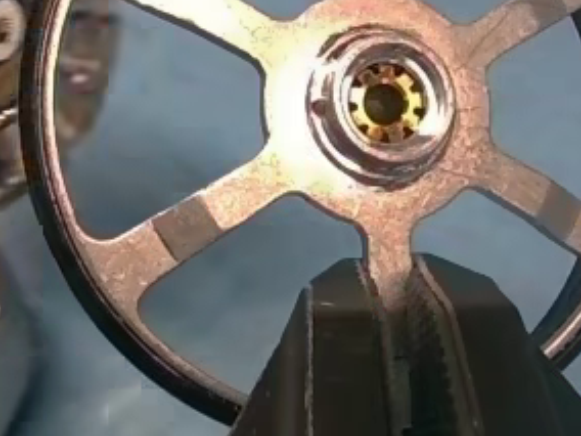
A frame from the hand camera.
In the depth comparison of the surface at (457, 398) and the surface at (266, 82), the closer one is the surface at (457, 398).
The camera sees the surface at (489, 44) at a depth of 4.1 inches.
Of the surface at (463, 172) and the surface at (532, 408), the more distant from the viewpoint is the surface at (463, 172).
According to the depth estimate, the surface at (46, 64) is 3.9 inches from the camera.
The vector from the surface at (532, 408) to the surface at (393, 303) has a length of 1.3 inches.
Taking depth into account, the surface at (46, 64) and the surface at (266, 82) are 1.1 inches apart.
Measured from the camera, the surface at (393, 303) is 3.9 inches away.
